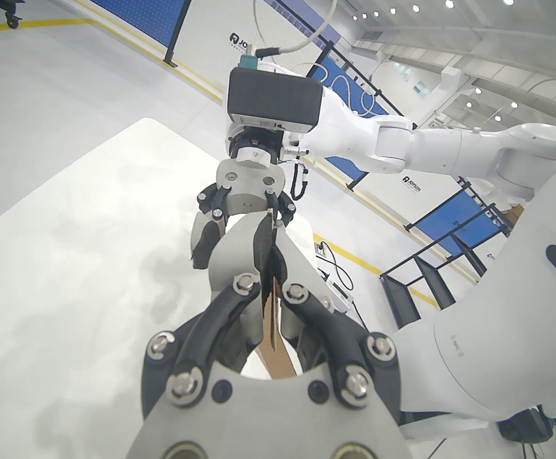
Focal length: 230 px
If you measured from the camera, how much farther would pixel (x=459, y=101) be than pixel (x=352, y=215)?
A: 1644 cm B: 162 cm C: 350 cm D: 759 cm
B
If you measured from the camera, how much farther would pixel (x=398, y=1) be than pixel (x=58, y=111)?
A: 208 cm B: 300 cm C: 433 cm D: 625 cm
B
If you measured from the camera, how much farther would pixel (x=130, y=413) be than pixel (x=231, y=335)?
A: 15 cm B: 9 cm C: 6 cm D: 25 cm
A
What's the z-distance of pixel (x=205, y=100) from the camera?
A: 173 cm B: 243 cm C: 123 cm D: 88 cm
B
